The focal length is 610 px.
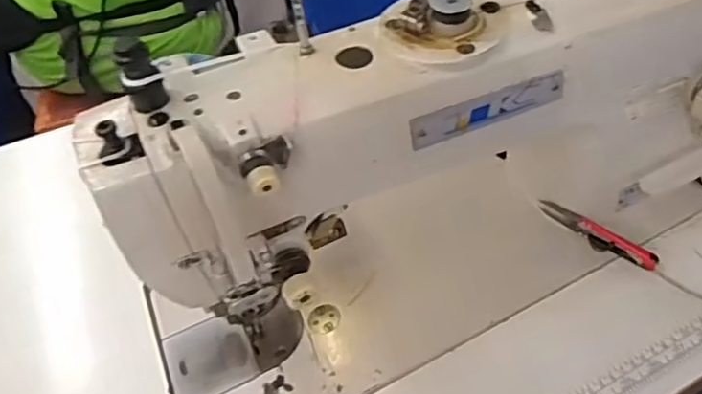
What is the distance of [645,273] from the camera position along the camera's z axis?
47.3cm

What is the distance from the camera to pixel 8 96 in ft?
3.950

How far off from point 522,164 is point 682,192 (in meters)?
0.148

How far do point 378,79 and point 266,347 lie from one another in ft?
0.808

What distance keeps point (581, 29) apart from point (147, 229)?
27.7cm

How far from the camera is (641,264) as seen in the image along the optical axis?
476mm

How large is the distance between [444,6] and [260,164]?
142mm

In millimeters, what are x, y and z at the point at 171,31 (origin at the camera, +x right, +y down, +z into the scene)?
(-298, -286, 1080)

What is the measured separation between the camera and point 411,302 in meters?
0.497

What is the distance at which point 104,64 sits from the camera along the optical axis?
3.544 ft

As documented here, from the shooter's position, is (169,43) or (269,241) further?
(169,43)

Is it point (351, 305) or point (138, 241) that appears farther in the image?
point (351, 305)

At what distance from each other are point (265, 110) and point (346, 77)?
0.156 feet

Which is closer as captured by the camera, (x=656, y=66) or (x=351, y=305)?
(x=656, y=66)

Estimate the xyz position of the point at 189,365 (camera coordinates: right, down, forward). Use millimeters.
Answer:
(-115, 123, 489)

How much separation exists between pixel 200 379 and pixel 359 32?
281 millimetres

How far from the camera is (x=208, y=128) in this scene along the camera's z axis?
1.076ft

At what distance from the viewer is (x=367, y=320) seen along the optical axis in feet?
1.615

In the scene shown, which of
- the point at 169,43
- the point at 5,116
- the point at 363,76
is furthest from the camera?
the point at 5,116

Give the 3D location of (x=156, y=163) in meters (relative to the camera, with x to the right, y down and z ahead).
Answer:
(-0.094, -0.018, 0.322)

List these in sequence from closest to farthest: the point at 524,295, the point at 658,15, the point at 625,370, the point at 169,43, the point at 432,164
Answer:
the point at 658,15, the point at 625,370, the point at 524,295, the point at 432,164, the point at 169,43

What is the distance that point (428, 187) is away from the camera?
56.9cm

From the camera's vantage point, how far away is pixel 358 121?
0.343m
